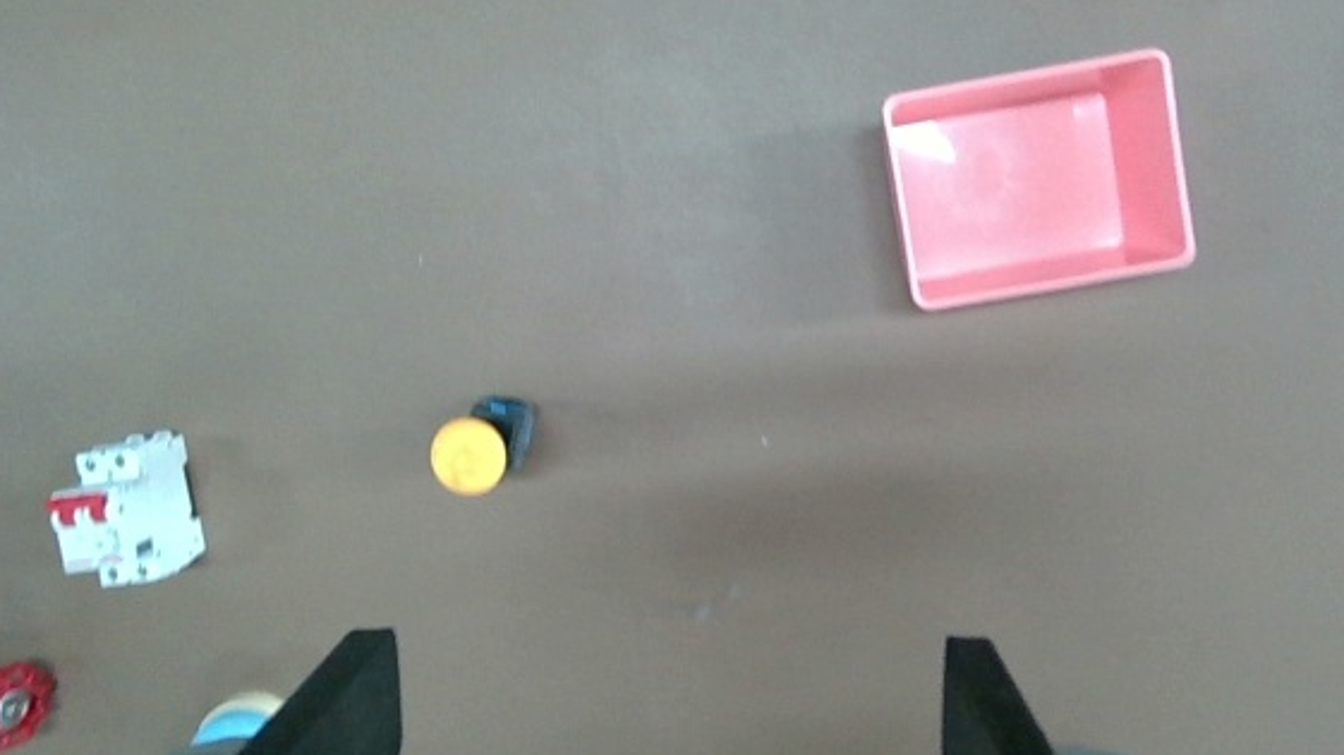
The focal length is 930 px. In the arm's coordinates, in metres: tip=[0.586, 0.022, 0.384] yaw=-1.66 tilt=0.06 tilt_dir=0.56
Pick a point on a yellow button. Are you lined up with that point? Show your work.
Yellow button: pixel (465, 449)
Where the gripper would land: (741, 379)
Gap right in the image: about -0.135 m
Gap up in the image: about -0.021 m
Image right, in the arm's axes = (cos(yaw), sin(yaw)) = (cos(-1.66), sin(-1.66)) = (-0.089, -0.996)
Image up, in the arm's axes = (-sin(yaw), cos(yaw)) = (0.996, -0.089)
Move = gap right * image right + gap up * image up = -0.135 * (-0.089, -0.996) + (-0.021) * (0.996, -0.089) = (-0.009, 0.136) m
Goal = tip + move = (0.586, 0.022) + (-0.009, 0.136) = (0.577, 0.158) m
Distance to move = sqrt((-0.009)^2 + 0.136^2) = 0.136 m
Lined up (within 0.02 m)? 0.136 >= 0.02, so no
